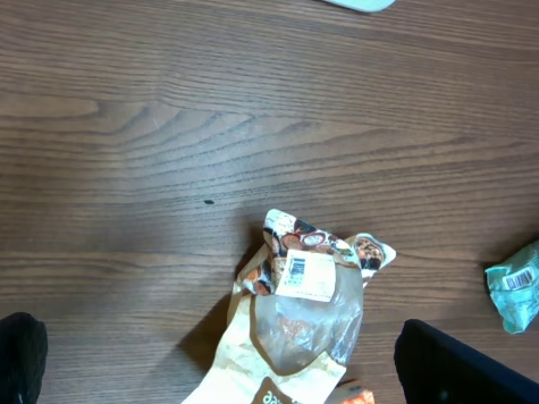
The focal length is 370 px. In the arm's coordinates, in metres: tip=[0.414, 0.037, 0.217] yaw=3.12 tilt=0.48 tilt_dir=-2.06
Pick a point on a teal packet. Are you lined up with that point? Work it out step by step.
Teal packet: pixel (532, 279)
Where the gripper would land: (155, 235)
Error right in the image ≈ 0.382 m
Error up in the image ≈ -0.047 m
Image right, in the arm's axes = (cos(yaw), sin(yaw)) = (cos(3.12), sin(3.12)) = (-1.000, 0.022)
Image up, in the arm's axes = (-sin(yaw), cos(yaw)) = (-0.022, -1.000)
Move = error right * image right + error up * image up = 0.382 * (-1.000, 0.022) + (-0.047) * (-0.022, -1.000) = (-0.381, 0.055) m
Goal = tip + move = (0.414, 0.037) + (-0.381, 0.055) = (0.033, 0.092) m
Distance to move = sqrt((-0.381)^2 + 0.055^2) = 0.385 m
Lined up (within 0.02 m)? 0.385 >= 0.02, so no
